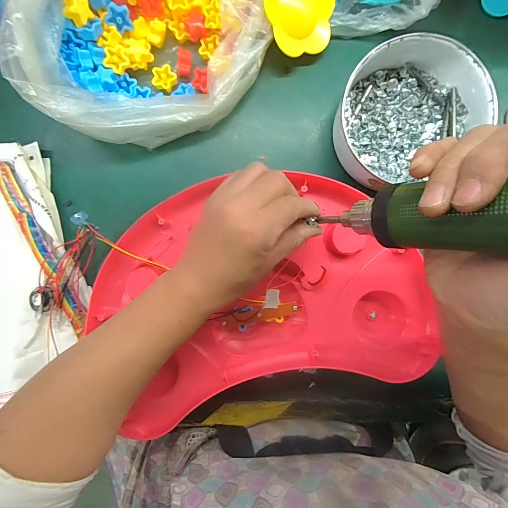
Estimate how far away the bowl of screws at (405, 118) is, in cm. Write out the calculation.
Opposite edges: (335, 153), (478, 58)
True size ≈ 17.5 cm
Size in pixels = √((478 - 335)² + (153 - 58)²) = 172 px
Focal length ≈ 300 px
Depth = focal length × true size / size in pixels = 300 × 17.5 / 172 = 30.5 cm
